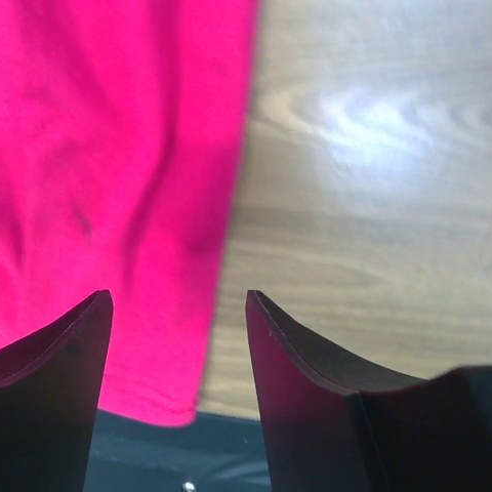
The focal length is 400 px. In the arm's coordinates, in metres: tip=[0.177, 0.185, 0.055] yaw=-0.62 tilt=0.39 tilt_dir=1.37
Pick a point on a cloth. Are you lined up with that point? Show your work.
Cloth: pixel (52, 142)
Where the gripper would land: (195, 245)
Error right in the image: about -0.060 m
Error up in the image: about 0.047 m
Image right, in the arm's axes = (cos(yaw), sin(yaw)) = (cos(-0.62), sin(-0.62)) = (0.814, -0.581)
Image up, in the arm's axes = (-sin(yaw), cos(yaw)) = (0.581, 0.814)
Move = error right * image right + error up * image up = -0.060 * (0.814, -0.581) + 0.047 * (0.581, 0.814) = (-0.022, 0.073) m
Goal = tip + move = (0.177, 0.185) + (-0.022, 0.073) = (0.155, 0.258) m
Distance to move = sqrt((-0.022)^2 + 0.073^2) = 0.076 m
Lined up (within 0.02 m)? 0.076 >= 0.02, so no
